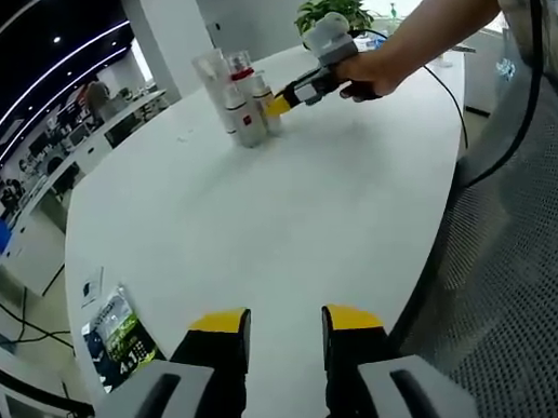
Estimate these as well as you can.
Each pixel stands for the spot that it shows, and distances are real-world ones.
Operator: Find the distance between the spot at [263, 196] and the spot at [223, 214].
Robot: about 5.8 cm
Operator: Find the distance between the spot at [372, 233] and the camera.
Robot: about 21.4 cm
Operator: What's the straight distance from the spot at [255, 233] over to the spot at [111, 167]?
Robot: about 70.2 cm
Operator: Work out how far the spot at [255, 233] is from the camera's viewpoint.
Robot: about 25.8 cm
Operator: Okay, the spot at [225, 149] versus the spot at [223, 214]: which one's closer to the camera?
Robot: the spot at [223, 214]
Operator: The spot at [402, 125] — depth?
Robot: about 32.6 cm
